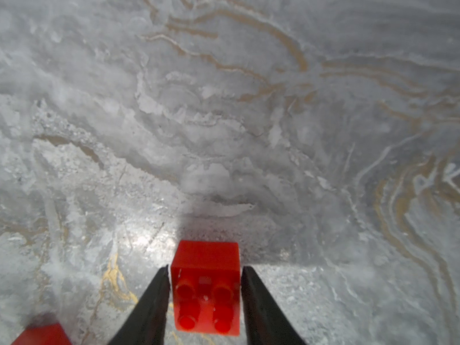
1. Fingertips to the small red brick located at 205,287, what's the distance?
11 mm
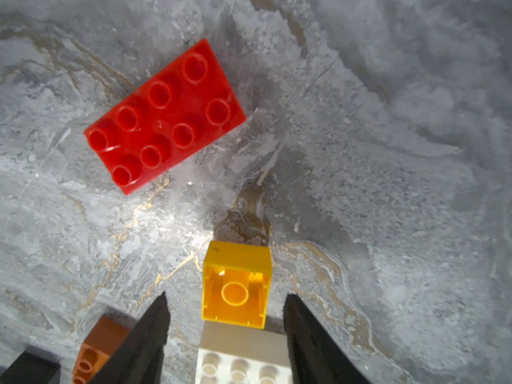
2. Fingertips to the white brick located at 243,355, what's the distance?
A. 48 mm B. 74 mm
A
